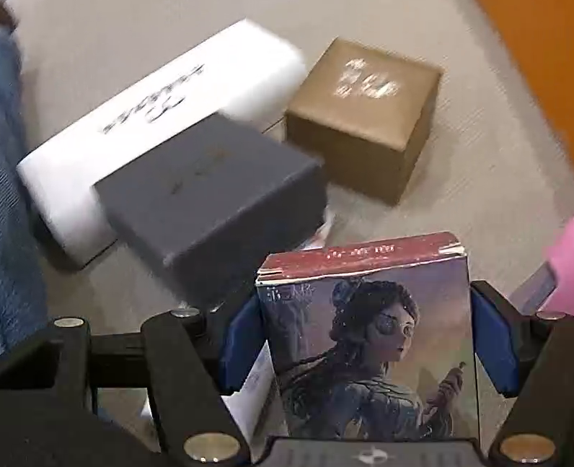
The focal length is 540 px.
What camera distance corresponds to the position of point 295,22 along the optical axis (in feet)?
1.31

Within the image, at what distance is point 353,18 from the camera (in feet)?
1.31

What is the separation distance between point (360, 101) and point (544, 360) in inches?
8.79

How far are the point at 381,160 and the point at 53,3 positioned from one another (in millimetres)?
376

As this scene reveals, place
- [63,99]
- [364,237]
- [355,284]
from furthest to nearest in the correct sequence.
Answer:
[63,99], [364,237], [355,284]

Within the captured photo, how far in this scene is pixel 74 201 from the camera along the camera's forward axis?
0.823 ft

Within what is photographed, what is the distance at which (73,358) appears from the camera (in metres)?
0.09

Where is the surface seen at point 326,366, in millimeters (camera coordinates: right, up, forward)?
(9, -34, 132)

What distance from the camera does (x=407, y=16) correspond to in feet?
1.30

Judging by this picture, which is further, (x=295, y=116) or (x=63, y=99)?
(x=63, y=99)

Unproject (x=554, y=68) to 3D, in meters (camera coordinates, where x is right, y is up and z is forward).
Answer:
(0.166, 0.101, 0.289)

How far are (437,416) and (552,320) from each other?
1.95 inches

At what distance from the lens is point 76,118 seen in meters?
0.35

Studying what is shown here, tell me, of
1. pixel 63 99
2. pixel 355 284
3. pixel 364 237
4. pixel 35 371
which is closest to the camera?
pixel 35 371

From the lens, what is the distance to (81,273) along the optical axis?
0.885 ft

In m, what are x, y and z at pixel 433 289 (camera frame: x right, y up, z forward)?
(0.035, -0.014, 0.124)

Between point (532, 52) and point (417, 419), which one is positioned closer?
point (417, 419)

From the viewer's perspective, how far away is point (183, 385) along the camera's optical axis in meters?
0.08

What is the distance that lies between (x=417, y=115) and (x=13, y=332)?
0.22 m

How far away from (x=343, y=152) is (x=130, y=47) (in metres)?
0.22

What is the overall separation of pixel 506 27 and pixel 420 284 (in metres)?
0.31

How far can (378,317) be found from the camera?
0.417ft

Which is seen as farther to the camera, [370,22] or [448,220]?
[370,22]
